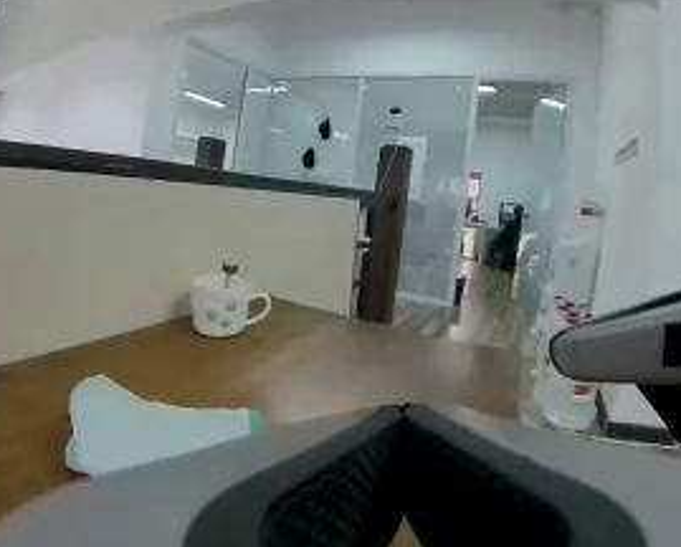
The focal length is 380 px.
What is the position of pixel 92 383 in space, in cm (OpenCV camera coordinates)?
(-25.4, 11.6, 36.6)

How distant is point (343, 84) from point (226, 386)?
426.7 centimetres

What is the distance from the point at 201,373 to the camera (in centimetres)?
52.9

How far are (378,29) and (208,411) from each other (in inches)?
172.56

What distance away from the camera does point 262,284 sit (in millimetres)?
933

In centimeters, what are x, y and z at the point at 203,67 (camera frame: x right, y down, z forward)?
(-156.1, -220.5, 378.2)

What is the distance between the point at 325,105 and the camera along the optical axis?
4.210 metres

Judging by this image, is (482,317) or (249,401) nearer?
(249,401)

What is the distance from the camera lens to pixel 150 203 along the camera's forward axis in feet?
2.031

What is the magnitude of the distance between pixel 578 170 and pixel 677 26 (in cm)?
195.4

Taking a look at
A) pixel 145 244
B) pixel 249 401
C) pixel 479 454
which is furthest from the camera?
pixel 145 244

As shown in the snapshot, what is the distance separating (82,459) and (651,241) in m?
1.951

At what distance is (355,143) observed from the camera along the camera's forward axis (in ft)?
13.418

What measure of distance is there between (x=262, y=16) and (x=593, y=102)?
3.034m

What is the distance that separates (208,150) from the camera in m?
2.514

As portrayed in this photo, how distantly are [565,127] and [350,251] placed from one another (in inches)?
117.43

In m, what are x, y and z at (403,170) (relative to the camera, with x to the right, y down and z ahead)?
(0.325, -0.538, 1.930)

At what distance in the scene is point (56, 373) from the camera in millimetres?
455

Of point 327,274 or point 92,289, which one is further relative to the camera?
point 327,274

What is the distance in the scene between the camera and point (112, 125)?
3193mm

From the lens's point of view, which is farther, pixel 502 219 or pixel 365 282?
pixel 502 219

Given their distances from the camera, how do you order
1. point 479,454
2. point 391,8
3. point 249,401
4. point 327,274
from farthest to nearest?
point 391,8
point 327,274
point 249,401
point 479,454

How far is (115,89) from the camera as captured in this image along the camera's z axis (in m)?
3.141
